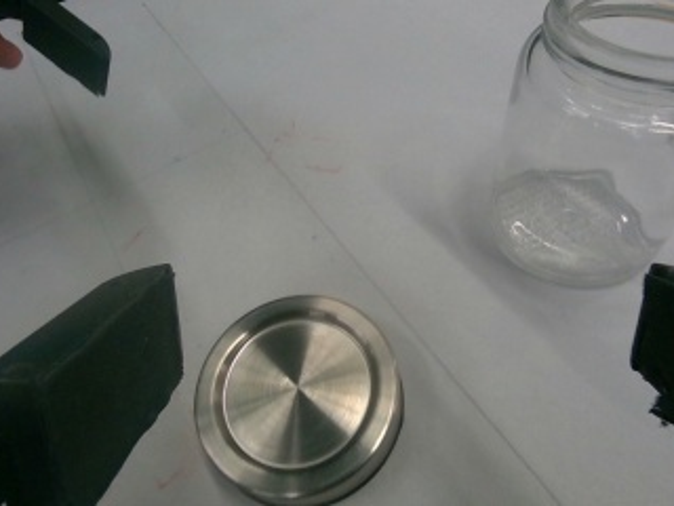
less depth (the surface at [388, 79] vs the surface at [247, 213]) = surface at [247, 213]
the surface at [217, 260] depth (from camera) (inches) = 8.7
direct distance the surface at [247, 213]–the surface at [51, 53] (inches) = 4.2
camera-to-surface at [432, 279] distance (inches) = 7.8
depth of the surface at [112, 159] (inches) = 10.7
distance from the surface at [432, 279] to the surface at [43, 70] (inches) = 12.5
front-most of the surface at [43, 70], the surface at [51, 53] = surface at [51, 53]
